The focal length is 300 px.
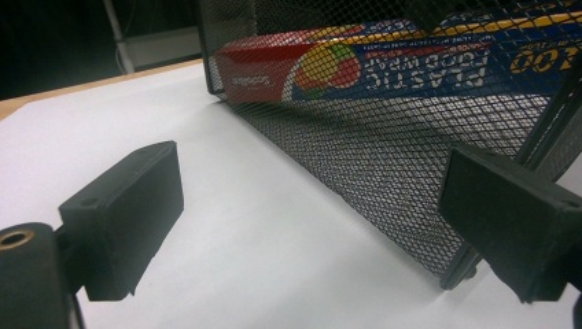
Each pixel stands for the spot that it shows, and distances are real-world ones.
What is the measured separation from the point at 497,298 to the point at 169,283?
0.617 ft

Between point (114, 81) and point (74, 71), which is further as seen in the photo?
point (74, 71)

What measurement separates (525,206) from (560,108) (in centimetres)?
4.8

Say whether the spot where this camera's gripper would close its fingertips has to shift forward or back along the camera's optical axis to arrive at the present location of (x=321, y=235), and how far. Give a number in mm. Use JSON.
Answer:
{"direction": "forward", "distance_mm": 91}

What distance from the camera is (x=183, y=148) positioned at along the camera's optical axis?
283 mm

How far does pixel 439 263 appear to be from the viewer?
0.545 feet

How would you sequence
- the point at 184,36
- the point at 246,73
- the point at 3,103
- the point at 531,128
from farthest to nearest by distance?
1. the point at 184,36
2. the point at 3,103
3. the point at 246,73
4. the point at 531,128

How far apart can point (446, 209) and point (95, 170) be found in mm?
271

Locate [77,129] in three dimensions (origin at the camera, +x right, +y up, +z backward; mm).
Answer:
(-224, 37, -309)

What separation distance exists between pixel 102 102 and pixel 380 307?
0.375 meters

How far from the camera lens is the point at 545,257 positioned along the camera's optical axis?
0.063 metres

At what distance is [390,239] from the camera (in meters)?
0.196

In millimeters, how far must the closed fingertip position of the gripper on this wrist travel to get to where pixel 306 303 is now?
92

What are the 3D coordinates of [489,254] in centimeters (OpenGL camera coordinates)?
(5.2, -2.4, -7.8)

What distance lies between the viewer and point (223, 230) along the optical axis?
0.204 m

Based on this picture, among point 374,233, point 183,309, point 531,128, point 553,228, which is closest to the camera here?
point 553,228

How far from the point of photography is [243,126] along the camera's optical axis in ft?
1.037

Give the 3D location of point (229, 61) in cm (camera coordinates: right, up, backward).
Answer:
(-6.3, 10.6, -30.5)

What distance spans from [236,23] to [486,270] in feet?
0.920

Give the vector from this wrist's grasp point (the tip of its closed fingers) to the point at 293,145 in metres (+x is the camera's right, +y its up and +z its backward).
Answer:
(-0.008, 0.019, -0.156)

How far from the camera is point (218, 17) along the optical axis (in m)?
0.290

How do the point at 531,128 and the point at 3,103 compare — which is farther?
the point at 3,103

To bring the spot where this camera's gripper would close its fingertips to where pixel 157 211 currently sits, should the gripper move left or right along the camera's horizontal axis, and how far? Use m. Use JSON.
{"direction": "left", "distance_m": 0.047}

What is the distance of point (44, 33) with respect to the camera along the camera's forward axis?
1446mm

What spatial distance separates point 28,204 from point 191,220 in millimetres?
128

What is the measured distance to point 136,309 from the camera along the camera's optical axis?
0.161m
